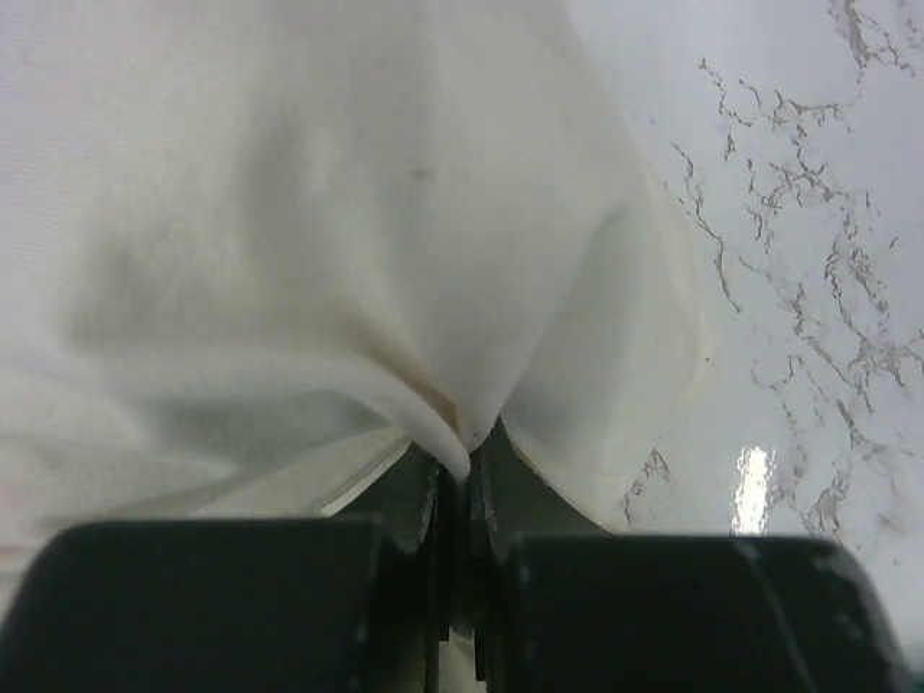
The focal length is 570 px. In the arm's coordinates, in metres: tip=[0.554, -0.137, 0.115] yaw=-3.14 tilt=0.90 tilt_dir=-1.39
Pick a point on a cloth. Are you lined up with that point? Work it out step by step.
Cloth: at (315, 237)
Where the gripper would land if lowered vertically: (515, 393)
Offset right in the image ≈ -0.066 m
Offset up in the image ≈ 0.060 m
Image right, in the arm's axes = (cos(yaw), sin(yaw)) = (cos(-3.14), sin(-3.14)) = (-1.000, -0.002)
Image up, in the arm's axes = (-sin(yaw), cos(yaw)) = (0.002, -1.000)
Move = offset right × image right + offset up × image up = -0.066 × (-1.000, -0.002) + 0.060 × (0.002, -1.000) = (0.066, -0.060) m
New position = tip + move = (0.554, -0.137) + (0.066, -0.060) = (0.620, -0.197) m
Length of the move = √(0.066² + (-0.060)²) = 0.089 m
Lined up (within 0.02 m)? 0.089 ≥ 0.02, so no
